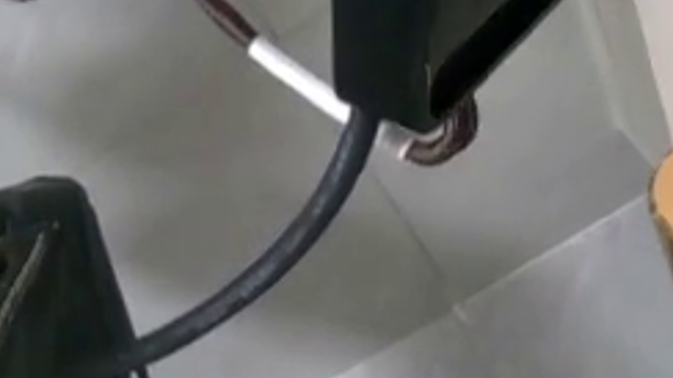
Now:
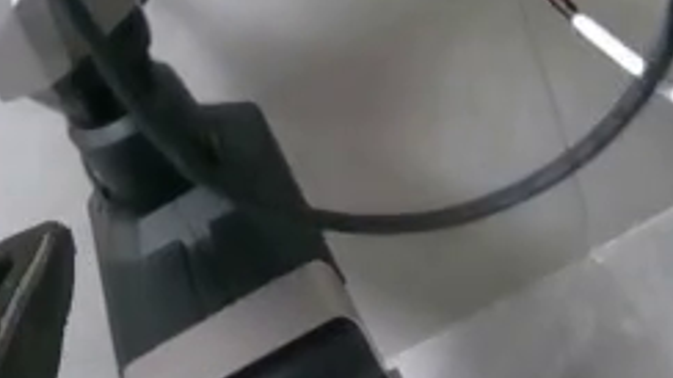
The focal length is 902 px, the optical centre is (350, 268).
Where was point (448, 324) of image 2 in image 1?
[372, 356]
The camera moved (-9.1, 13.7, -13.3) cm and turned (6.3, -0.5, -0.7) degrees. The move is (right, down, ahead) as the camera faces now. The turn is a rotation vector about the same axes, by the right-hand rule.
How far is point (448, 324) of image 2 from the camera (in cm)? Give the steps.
Same point in image 1: (372, 356)
Lens distortion: small
With the camera's turn undone = (372, 356) rotated by (-6.3, 0.5, 0.7) degrees = (379, 458)
Shift in y = 458 - 324 = 134 px
Pixels from centre = 458 - 268 = 190 px
Depth = (focal length · move down - pixels from centre · move ahead) / shift = (902 · 13.7 - 190 · (-13.3)) / 134 = (12357.4 - (-2527)) / 134 = 14884.4 / 134 = 111.1 cm
